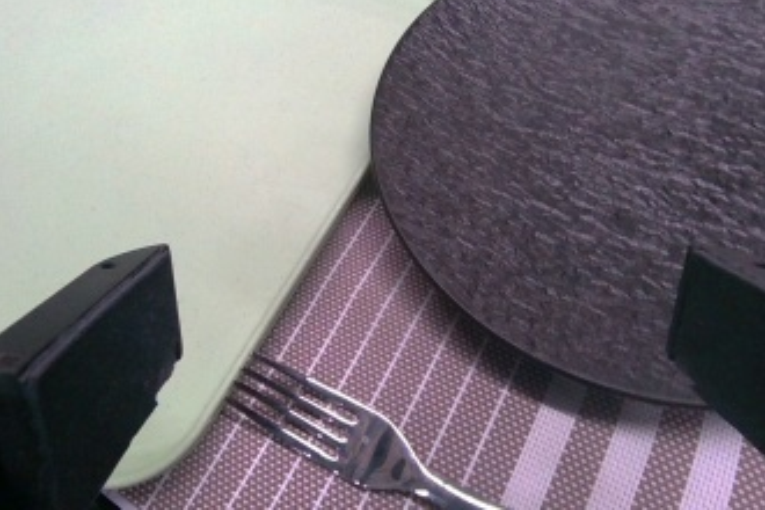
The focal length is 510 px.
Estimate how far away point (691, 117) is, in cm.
20.1
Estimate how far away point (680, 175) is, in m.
0.191
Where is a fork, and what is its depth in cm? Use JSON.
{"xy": [323, 423], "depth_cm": 17.5}
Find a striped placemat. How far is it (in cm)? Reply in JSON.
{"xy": [548, 443], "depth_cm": 16.3}
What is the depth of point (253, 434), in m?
0.176
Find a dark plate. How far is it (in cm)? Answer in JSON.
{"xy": [620, 114], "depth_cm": 20.4}
